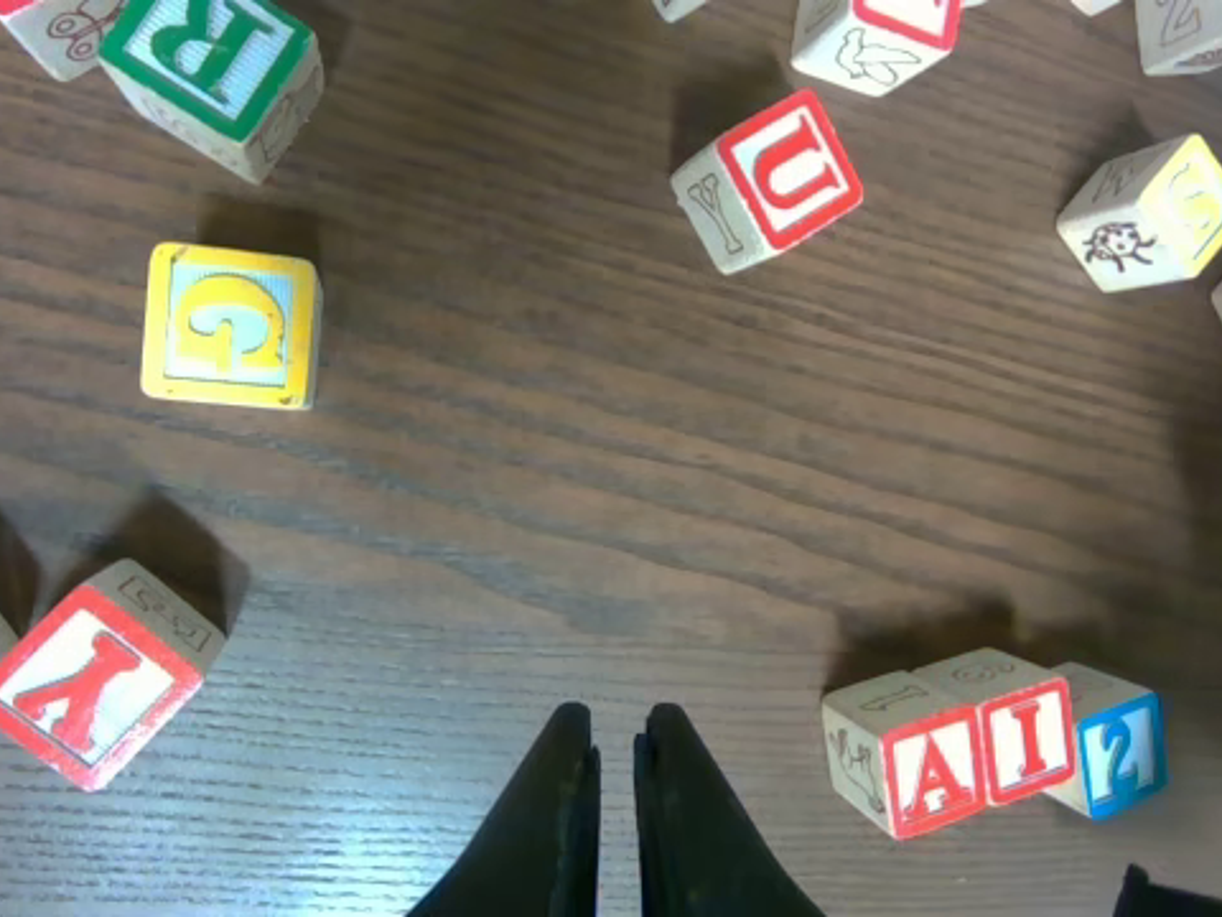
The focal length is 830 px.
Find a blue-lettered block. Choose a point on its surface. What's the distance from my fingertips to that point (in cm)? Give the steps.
Where the fingertips would meet: at (600, 752), depth ~ 9.5 cm
Blue-lettered block: at (1121, 775), depth ~ 23.1 cm
Ahead = object depth - fingertip depth = 23.1 - 9.5 = 13.6 cm
Right of the fingertips ~ 14.6 cm
Down from the fingertips ~ 5.6 cm
Straight-line distance = sqrt(ahead**2 + right**2 + down**2) = sqrt(13.6**2 + 14.6**2 + 5.6**2) = 20.7 cm
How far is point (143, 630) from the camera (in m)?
0.160
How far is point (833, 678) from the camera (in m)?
0.238
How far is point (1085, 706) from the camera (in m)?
0.234
